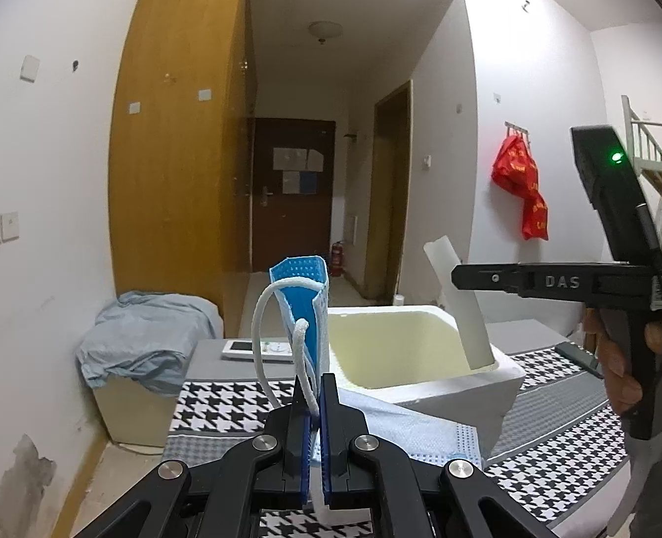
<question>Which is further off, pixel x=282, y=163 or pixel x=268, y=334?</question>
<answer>Pixel x=282, y=163</answer>
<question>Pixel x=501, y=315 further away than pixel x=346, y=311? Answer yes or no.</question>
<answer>Yes</answer>
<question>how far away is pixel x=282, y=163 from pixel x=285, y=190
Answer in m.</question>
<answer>0.37 m</answer>
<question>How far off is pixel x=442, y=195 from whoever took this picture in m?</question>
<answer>1.75 m</answer>
